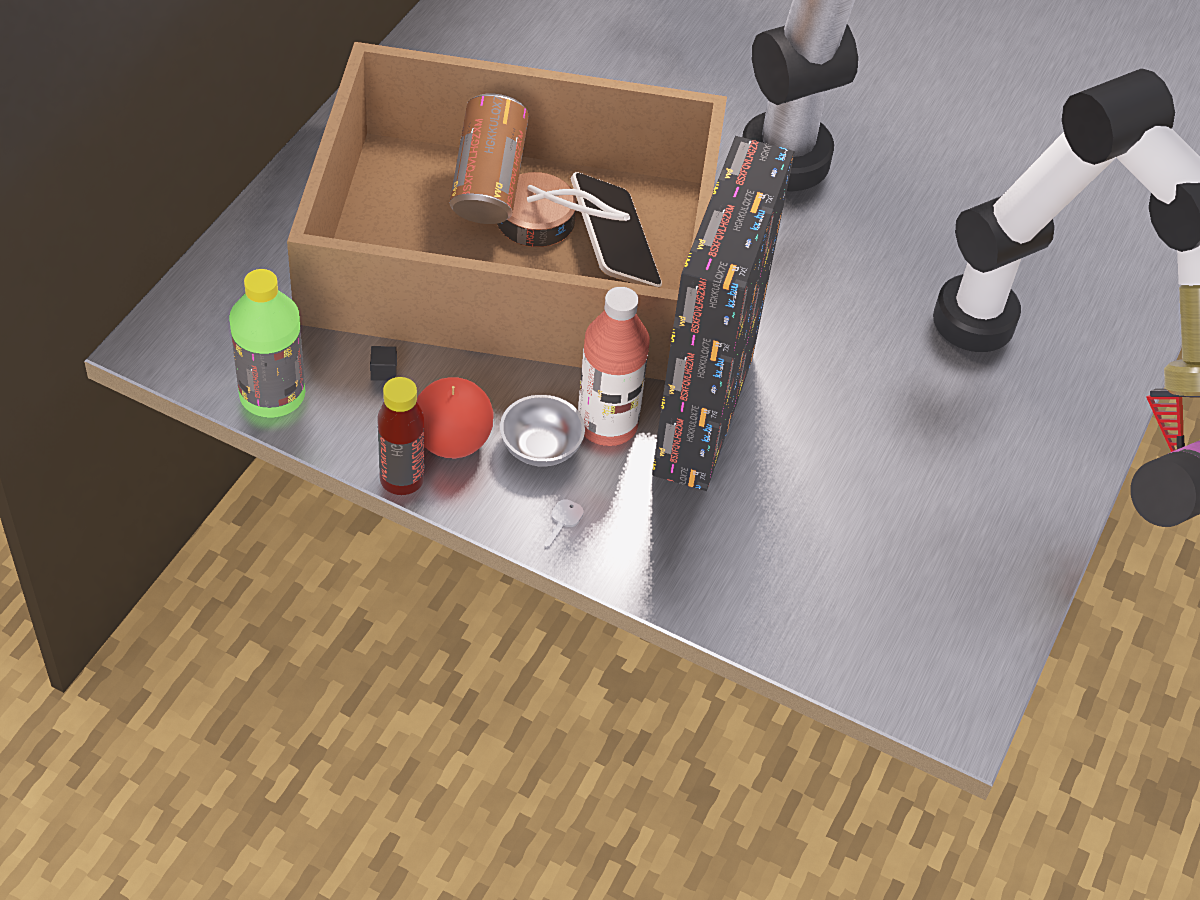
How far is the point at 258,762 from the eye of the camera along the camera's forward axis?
2.48 m

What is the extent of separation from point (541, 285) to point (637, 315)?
98 millimetres

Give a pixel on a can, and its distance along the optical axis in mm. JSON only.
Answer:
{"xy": [539, 214], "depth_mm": 2009}

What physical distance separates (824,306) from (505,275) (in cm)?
36.7

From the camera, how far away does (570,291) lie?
184.7cm

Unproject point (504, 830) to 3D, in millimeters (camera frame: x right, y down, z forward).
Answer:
(-122, 486, 2445)

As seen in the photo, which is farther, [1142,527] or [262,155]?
[1142,527]

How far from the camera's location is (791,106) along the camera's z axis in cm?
203.8

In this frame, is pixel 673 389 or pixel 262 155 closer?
pixel 673 389

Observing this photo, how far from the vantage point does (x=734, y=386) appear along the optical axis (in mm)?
1818

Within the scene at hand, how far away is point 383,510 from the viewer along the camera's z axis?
1828 mm

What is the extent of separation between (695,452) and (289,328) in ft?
1.31

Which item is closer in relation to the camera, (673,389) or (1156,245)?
(673,389)

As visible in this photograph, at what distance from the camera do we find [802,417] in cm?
191.3

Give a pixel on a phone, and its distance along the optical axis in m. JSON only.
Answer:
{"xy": [617, 237], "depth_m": 1.999}

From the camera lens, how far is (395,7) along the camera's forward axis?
2.59 m

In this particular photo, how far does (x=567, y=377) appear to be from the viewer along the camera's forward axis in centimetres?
192.4

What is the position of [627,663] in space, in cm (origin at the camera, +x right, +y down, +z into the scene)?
(3.8, 29.2, 261.1)

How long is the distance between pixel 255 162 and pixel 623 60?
0.50 metres
